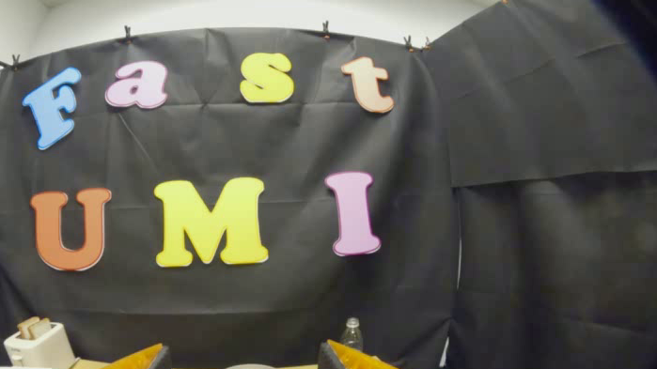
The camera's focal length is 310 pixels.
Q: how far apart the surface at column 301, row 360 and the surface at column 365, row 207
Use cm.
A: 64.1 centimetres
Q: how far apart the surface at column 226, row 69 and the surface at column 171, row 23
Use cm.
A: 45.9 centimetres
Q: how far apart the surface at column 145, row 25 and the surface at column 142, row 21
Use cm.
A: 4.7 centimetres
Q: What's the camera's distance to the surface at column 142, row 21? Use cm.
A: 102.3 centimetres
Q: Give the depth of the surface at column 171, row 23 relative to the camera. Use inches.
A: 42.8 inches
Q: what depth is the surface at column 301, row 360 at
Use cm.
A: 86.1 centimetres
